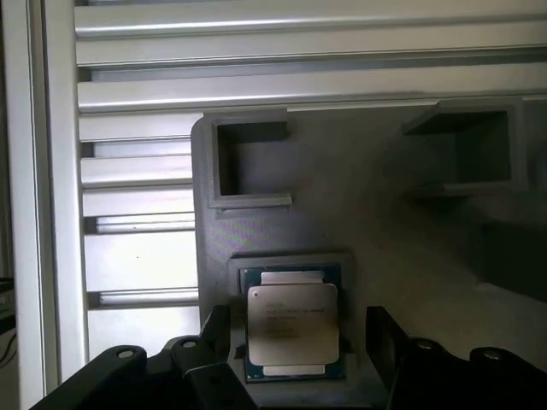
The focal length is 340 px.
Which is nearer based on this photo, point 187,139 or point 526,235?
point 526,235

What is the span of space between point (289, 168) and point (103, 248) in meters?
0.105

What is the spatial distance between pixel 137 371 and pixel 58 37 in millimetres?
173

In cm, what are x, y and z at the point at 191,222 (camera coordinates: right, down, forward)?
(-4.2, 0.7, 17.4)

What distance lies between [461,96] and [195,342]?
0.569 ft

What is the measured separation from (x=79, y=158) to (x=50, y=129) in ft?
0.072

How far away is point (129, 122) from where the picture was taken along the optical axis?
17.4 centimetres

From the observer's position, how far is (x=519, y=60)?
176 mm

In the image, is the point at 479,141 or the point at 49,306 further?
the point at 49,306

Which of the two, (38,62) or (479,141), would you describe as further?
(38,62)

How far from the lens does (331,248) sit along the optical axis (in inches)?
6.57

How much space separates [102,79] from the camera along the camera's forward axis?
0.579 ft

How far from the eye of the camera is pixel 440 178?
6.57 inches

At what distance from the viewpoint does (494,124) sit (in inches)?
5.45

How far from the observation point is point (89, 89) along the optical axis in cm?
17.4

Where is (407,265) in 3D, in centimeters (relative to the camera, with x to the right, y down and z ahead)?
(6.7, 2.8, 16.7)

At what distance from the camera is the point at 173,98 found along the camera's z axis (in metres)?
0.174

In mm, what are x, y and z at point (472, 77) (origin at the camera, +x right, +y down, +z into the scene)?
(104, -69, 174)

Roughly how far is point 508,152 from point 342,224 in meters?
0.075

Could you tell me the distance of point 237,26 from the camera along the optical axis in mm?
174

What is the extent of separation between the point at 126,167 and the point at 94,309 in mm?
76
